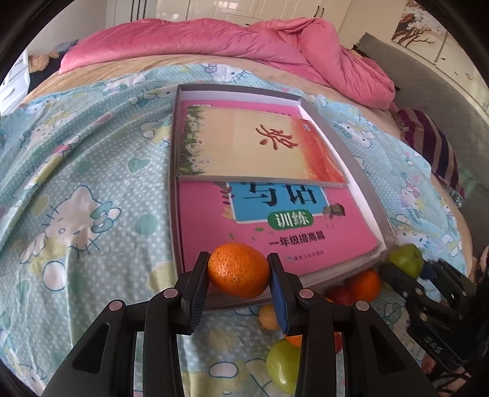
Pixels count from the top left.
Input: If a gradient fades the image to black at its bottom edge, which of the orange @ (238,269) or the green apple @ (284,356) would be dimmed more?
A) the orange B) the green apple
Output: B
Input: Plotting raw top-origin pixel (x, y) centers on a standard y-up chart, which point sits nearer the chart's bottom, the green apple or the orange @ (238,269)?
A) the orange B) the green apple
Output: A
